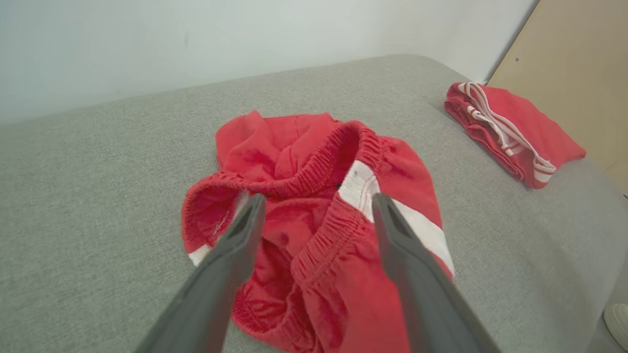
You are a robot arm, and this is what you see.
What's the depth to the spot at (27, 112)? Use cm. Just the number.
38.9
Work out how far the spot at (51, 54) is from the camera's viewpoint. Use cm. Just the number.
36.8
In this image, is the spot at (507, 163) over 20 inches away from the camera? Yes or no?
no
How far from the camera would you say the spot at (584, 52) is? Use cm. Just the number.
84.4
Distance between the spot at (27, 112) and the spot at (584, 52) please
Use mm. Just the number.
1440
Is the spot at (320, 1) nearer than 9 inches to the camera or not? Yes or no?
no
